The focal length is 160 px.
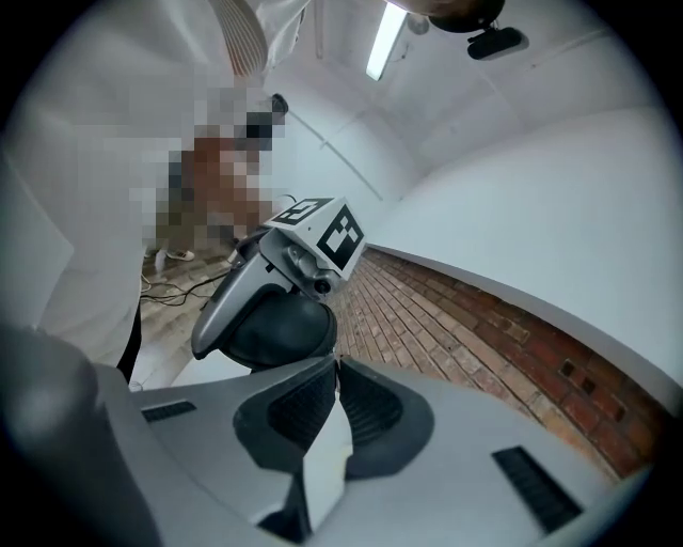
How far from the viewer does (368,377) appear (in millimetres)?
77

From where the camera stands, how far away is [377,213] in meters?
2.320

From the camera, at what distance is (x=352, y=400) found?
87 mm

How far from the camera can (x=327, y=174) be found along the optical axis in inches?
82.44

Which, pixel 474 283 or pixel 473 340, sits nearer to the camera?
pixel 473 340

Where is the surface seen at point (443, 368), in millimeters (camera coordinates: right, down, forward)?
(352, 313, 448)

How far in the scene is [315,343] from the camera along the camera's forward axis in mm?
104

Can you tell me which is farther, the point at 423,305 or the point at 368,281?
the point at 368,281

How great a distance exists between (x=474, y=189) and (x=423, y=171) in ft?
6.204

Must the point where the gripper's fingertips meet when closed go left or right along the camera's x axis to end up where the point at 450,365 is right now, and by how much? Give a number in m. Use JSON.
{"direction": "right", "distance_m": 0.378}

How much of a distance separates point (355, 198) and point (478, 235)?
197.0 cm

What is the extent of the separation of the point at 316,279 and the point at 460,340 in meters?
0.594

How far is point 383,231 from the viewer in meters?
1.742

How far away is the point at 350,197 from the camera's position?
7.270 ft

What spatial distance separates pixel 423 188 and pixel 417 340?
1982mm

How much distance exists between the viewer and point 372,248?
2.088 metres

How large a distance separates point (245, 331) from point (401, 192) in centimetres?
276.5

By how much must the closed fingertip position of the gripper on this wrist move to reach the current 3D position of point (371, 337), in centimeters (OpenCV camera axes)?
(18.7, 28.9, 74.9)

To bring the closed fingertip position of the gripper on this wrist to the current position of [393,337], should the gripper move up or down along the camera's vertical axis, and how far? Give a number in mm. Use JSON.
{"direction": "down", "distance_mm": 247}

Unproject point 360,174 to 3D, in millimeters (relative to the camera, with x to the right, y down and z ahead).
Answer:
(304, -1489, 2144)

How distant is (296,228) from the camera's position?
0.123 meters

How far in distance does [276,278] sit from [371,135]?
9.446ft

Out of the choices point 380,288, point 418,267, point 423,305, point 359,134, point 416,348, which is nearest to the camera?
point 416,348

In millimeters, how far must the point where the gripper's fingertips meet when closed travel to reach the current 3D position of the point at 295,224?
102

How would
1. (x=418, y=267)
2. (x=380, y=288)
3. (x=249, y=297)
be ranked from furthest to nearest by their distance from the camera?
(x=380, y=288)
(x=418, y=267)
(x=249, y=297)

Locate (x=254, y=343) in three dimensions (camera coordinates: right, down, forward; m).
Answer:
(-0.061, 0.048, 0.103)
